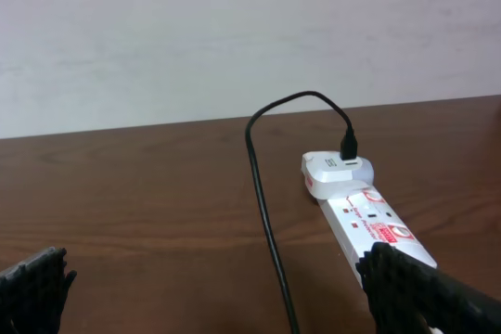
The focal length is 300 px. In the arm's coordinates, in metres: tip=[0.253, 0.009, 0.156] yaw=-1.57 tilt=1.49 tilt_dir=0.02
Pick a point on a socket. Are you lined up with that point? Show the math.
Socket: pixel (369, 215)
Going straight down, the gripper lands: below the image
Offset right in the image ≈ 0.147 m
Offset up in the image ≈ 0.176 m
Image right, in the arm's axes = (cos(yaw), sin(yaw)) = (cos(-1.57), sin(-1.57)) = (0.001, -1.000)
Image up, in the arm's axes = (-sin(yaw), cos(yaw)) = (1.000, 0.001)
Move = offset right × image right + offset up × image up = 0.147 × (0.001, -1.000) + 0.176 × (1.000, 0.001) = (0.176, -0.147) m
New position = tip + move = (0.253, 0.009) + (0.176, -0.147) = (0.429, -0.138) m
Distance to move = √(0.176² + (-0.147)²) = 0.229 m
Lined up (within 0.02 m)? 0.229 ≥ 0.02, so no
